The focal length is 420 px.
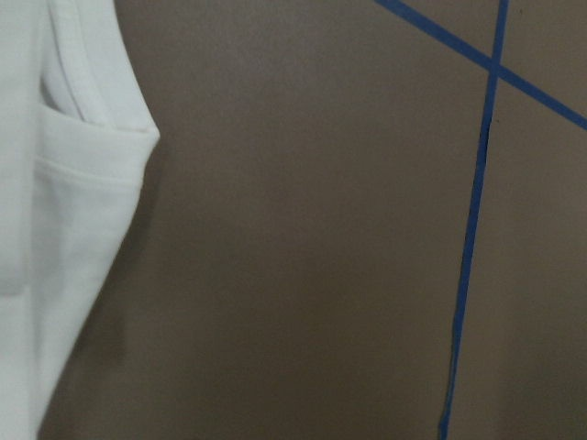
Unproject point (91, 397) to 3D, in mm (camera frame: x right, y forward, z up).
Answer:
(-88, 183, -78)

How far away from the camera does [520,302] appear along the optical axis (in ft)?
1.075

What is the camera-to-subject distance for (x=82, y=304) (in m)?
0.181

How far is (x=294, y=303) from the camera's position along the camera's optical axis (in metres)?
0.233

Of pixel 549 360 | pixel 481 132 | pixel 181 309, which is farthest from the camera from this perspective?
pixel 549 360

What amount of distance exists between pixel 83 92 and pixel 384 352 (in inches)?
8.51

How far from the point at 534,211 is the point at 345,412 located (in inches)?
8.66

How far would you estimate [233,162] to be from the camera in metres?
0.216

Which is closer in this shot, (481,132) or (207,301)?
(207,301)

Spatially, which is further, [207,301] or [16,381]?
[207,301]

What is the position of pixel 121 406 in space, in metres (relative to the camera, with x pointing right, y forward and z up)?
(-0.077, 0.189, -0.084)

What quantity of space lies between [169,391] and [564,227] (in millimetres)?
337

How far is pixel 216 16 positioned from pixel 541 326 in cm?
32.9

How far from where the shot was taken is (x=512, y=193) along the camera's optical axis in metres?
0.325

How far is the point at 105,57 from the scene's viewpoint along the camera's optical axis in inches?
7.30

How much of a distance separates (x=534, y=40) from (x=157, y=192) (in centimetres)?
32.3

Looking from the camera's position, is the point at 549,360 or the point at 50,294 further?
the point at 549,360

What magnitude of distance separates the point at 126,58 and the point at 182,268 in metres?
0.099

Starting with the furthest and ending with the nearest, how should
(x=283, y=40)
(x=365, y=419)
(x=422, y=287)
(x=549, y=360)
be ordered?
(x=549, y=360) → (x=422, y=287) → (x=365, y=419) → (x=283, y=40)

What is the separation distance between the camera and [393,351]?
0.266 meters

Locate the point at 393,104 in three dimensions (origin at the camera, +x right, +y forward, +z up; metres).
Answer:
(0.062, 0.268, 0.072)

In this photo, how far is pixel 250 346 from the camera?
220mm

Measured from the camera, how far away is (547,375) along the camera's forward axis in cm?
34.4
